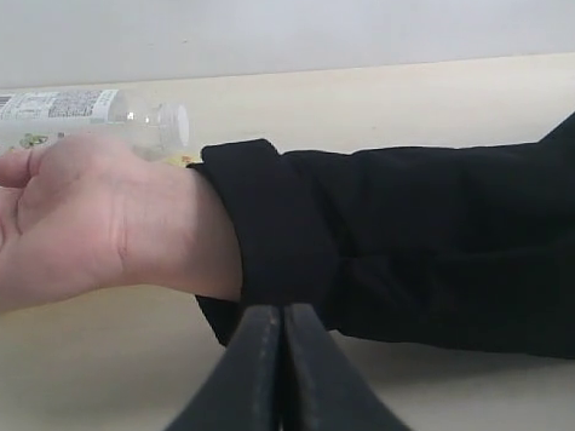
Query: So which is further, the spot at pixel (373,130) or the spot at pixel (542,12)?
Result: spot at pixel (542,12)
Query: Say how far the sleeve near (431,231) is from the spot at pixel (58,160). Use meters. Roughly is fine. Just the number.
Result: 0.18
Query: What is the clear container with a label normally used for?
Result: Holding a drink or other liquid
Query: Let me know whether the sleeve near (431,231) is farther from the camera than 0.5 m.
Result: No.
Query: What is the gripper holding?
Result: Nothing that can be seen
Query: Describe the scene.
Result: A person's forearm in a black sleeve rests across a light-coloured surface, with the bare wrist and part of the hand at the left. Behind the hand, a clear bottle with a printed label lies on its side. A pale wall is at the back, and dark gripper fingers show at the bottom of the view.
